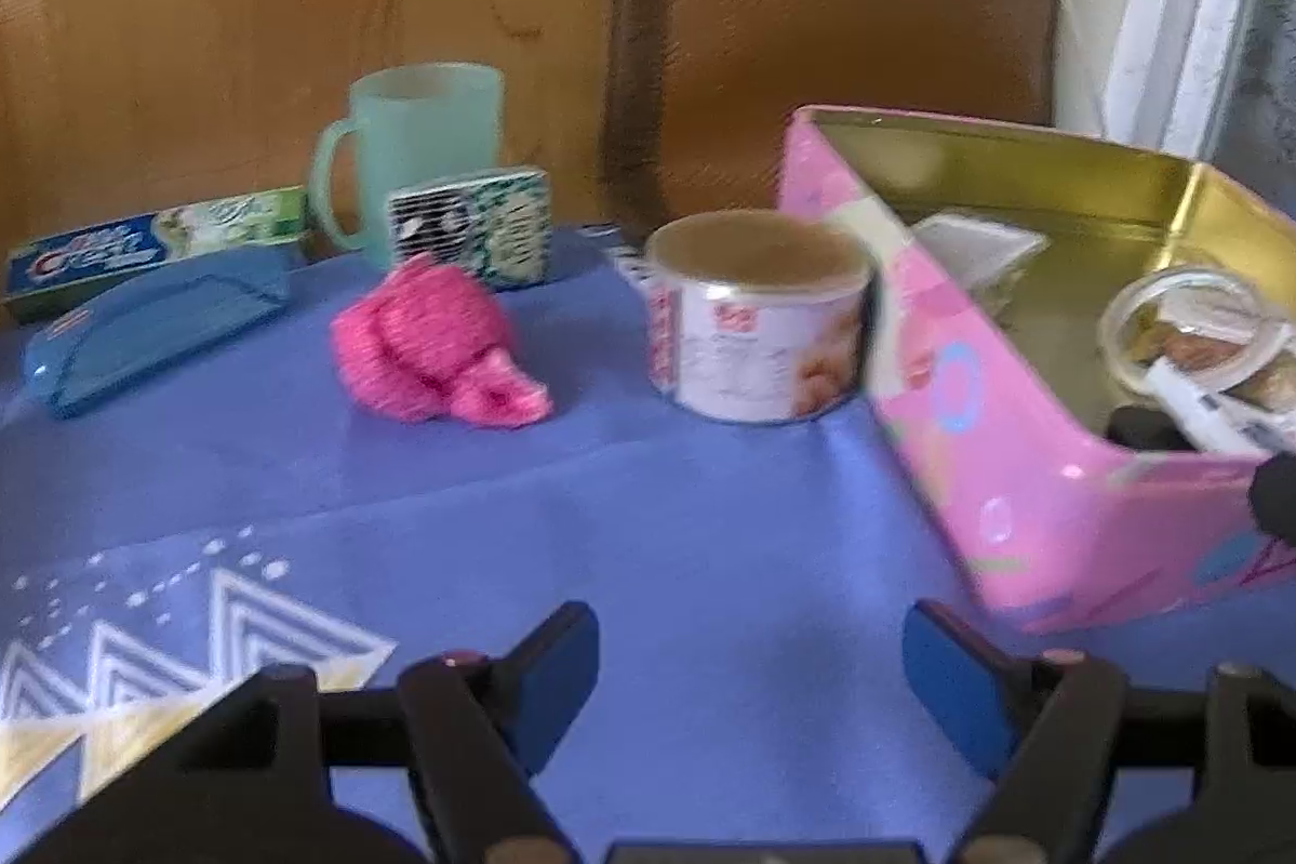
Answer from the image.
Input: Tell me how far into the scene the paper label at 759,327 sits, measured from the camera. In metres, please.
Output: approximately 0.273 m
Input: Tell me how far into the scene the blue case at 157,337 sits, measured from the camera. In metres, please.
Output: approximately 0.285 m
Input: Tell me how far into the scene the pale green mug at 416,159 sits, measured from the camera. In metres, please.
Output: approximately 0.348 m
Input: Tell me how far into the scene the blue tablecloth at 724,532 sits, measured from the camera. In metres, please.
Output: approximately 0.249 m
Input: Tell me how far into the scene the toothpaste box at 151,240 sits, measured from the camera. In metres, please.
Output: approximately 0.338 m
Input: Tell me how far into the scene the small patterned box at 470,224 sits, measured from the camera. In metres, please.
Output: approximately 0.345 m
